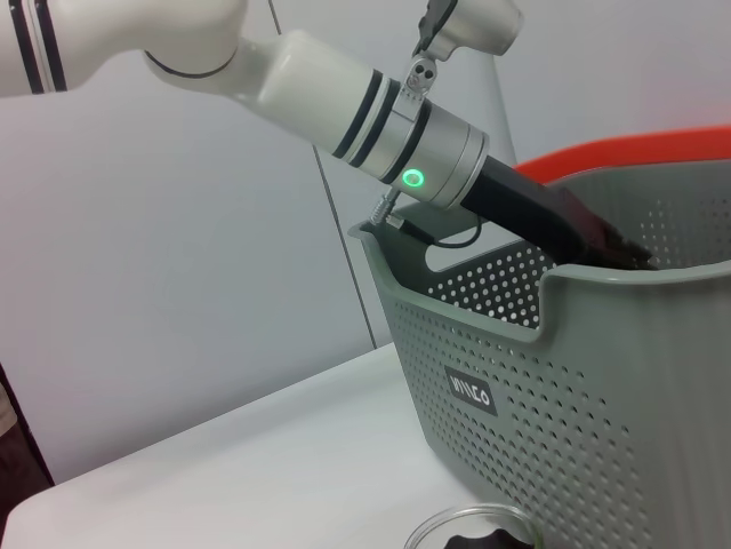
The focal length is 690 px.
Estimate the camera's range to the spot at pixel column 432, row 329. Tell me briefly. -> Estimated at 17.1 inches.
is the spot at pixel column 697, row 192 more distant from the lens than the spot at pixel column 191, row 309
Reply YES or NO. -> NO
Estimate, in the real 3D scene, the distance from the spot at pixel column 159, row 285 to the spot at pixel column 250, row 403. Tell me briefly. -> Looks like 6.5 inches.
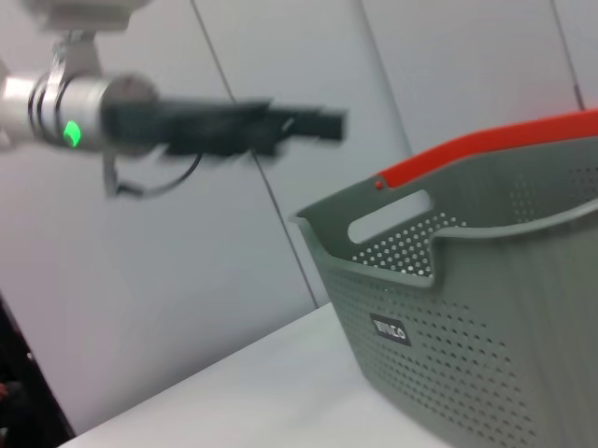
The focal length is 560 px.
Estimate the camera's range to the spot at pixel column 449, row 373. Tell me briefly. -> Estimated at 15.6 inches.
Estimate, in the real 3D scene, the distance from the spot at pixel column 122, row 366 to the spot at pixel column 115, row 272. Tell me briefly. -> Looks like 5.3 inches.
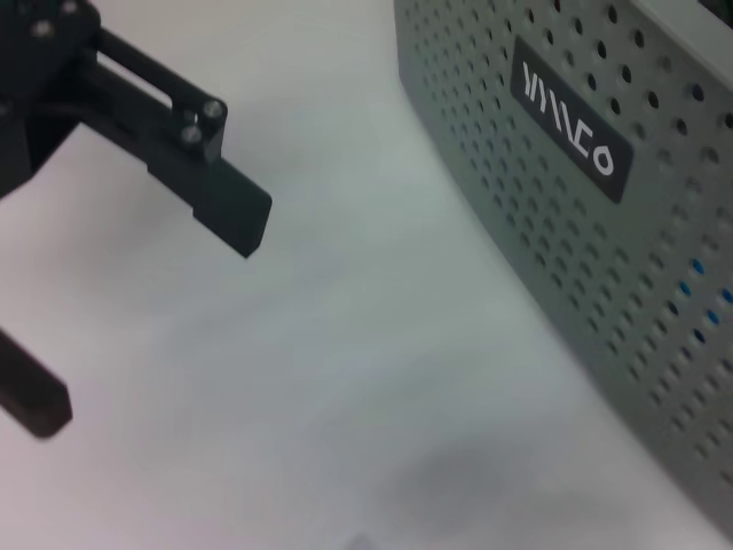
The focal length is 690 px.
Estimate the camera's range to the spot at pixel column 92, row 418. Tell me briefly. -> Estimated at 10.5 inches.
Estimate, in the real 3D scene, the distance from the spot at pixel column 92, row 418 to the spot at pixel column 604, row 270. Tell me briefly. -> Looks like 7.6 inches.
